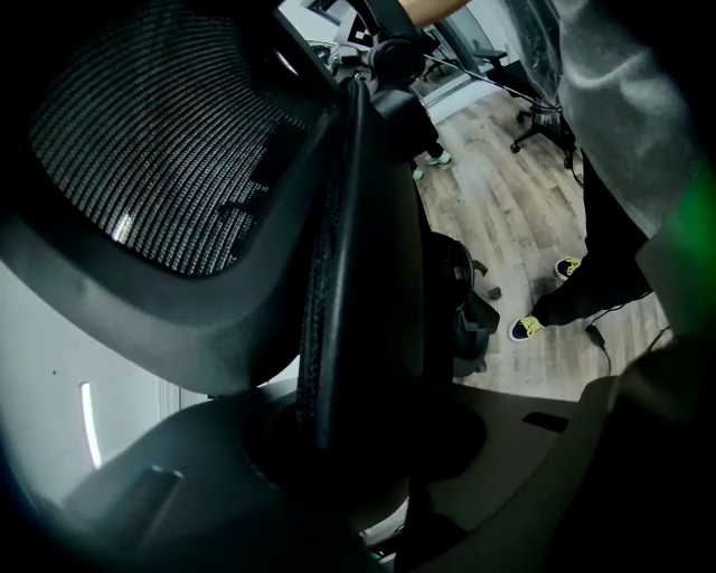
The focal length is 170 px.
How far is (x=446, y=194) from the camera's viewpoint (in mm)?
1083

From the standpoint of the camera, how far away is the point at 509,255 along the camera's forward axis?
0.724 m

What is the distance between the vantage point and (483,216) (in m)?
0.857

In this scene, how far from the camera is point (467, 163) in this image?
98.8 cm

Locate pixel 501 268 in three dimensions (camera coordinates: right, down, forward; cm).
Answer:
(76.9, -10.1, 74.3)

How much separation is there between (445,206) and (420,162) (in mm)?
665

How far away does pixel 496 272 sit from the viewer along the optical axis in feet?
2.501

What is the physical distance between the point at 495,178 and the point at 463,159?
13.87 inches

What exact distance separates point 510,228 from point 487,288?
0.371 meters

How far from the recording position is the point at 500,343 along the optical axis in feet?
2.220

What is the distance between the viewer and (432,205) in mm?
1160

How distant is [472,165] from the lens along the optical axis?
951 mm

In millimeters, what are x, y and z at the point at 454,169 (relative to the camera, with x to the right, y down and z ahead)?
(757, -921, 1062)

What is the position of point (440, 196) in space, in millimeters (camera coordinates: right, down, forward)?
(625, -691, 1124)

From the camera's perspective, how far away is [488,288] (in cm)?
77.8
